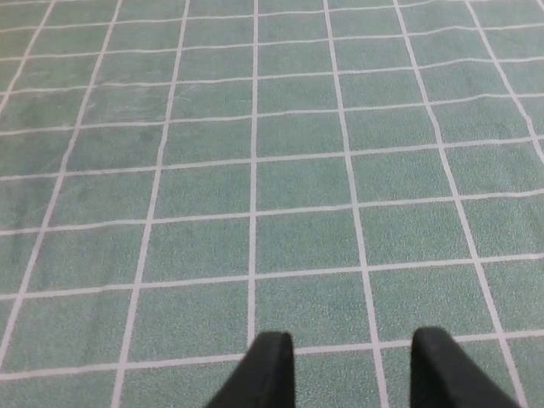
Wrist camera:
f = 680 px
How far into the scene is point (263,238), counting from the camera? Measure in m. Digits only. 0.305
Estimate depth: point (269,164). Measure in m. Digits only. 0.343
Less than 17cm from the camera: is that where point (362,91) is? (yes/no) No
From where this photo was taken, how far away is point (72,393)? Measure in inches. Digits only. 10.1
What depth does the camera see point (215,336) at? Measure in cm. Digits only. 26.8
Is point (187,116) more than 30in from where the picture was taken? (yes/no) No
